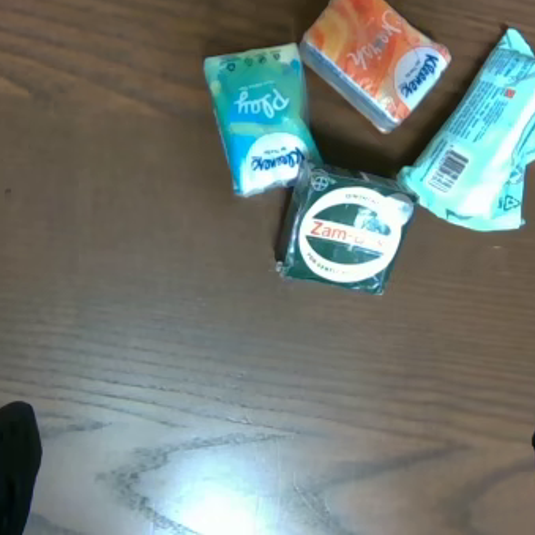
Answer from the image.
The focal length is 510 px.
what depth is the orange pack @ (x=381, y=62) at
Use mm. 283 mm
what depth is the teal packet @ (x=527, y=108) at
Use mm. 289 mm
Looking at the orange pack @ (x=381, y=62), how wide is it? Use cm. 7.3 cm
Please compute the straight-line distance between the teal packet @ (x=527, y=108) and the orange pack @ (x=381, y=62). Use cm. 8.8 cm
